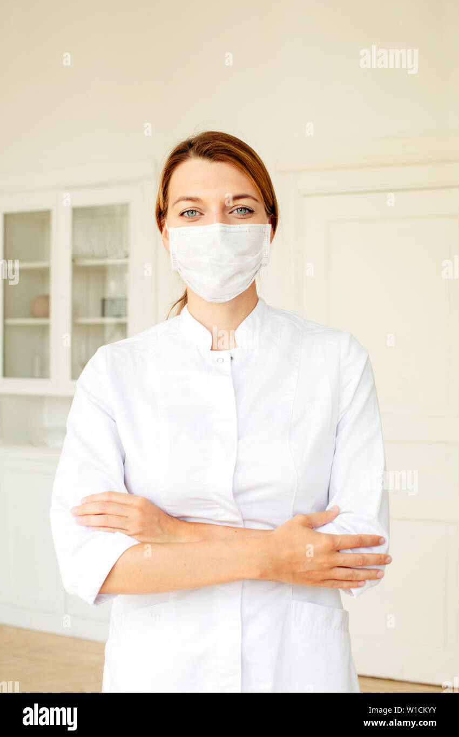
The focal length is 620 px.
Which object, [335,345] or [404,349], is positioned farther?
[404,349]

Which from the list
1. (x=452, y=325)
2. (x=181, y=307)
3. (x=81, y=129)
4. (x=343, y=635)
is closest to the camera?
(x=343, y=635)

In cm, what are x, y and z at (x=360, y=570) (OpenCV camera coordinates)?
(22, 33, 103)

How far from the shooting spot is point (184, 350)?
118cm

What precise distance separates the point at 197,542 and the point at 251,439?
0.64ft

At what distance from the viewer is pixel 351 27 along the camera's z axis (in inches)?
112

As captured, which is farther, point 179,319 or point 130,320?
point 130,320

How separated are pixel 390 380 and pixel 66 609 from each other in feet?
6.64

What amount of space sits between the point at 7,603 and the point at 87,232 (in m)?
2.03

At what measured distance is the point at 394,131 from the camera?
2779mm

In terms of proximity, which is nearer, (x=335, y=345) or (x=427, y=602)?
(x=335, y=345)

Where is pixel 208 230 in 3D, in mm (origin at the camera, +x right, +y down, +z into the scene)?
(-38, -249, 1131)

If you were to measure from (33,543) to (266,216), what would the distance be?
8.72 ft

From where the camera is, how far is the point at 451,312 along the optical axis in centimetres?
277

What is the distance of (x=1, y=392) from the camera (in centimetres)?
347

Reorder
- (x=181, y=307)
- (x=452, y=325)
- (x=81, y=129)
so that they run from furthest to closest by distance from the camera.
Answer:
1. (x=81, y=129)
2. (x=452, y=325)
3. (x=181, y=307)

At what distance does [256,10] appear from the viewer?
2.98 metres

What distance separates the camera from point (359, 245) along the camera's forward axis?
287cm

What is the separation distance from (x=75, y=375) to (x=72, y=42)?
179 centimetres

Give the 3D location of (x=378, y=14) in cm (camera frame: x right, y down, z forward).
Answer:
(67, -159, 280)

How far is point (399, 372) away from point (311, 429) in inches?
73.3

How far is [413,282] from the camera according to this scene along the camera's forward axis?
2809 millimetres

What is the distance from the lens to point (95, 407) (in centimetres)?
112
